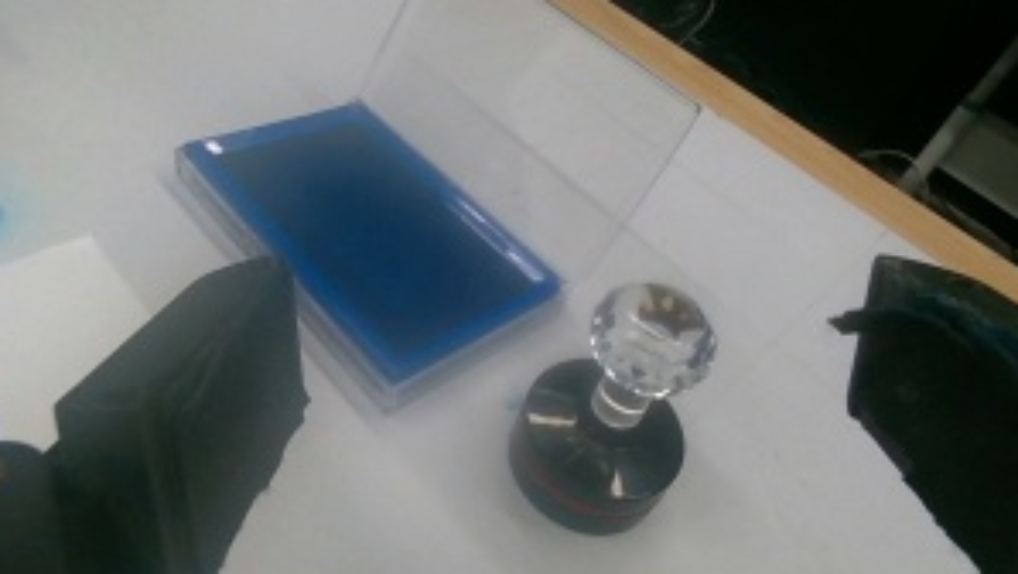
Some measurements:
Question: Not the length, the width: how wide is the crystal knob seen at <654, 336>? I need it in cm.
Answer: 3.1 cm

